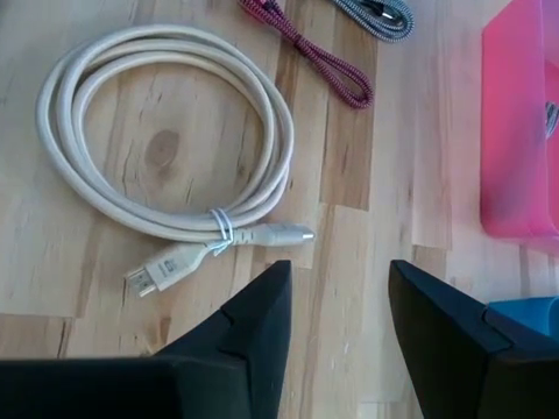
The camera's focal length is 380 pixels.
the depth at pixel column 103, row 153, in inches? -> Approximately 8.9 in
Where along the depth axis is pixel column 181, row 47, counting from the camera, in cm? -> Approximately 24.3 cm
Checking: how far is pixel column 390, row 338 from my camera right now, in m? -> Approximately 0.277 m
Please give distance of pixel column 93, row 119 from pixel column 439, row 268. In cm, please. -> Approximately 27.4 cm
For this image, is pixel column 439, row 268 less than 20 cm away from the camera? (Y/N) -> N
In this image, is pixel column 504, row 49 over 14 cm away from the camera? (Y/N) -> Y
